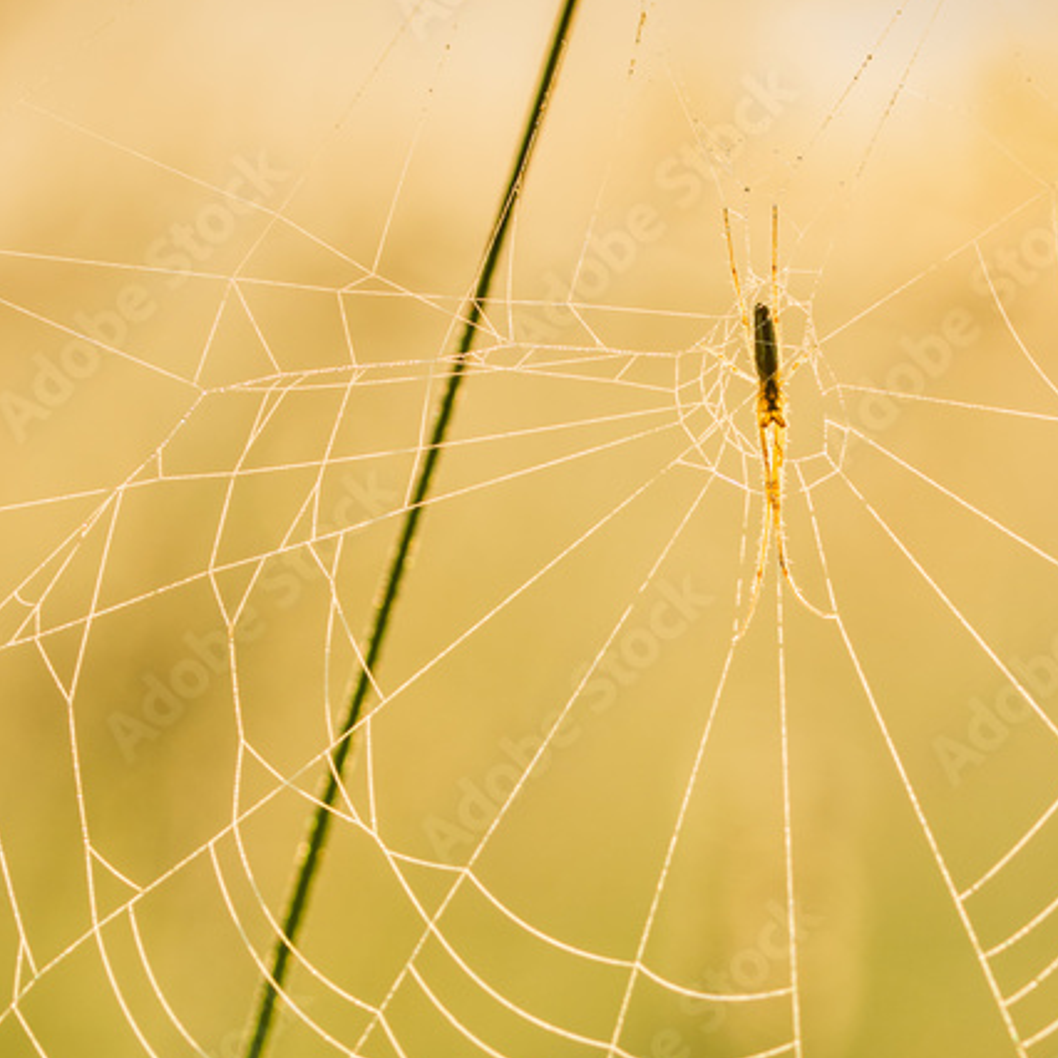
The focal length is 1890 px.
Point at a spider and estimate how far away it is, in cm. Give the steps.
Position in the image: (766, 428)
Opposite edges: (746, 632), (776, 204)
Span in the image = √((776 - 746)² + (632 - 204)²) = 429 px
Actual span ≈ 2.5 cm
Depth = focal length · actual span / span in the image = 1890 · 2.5 / 429 = 11.0 cm
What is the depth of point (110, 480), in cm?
11.2
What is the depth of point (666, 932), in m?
0.125
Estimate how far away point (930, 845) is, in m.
0.133
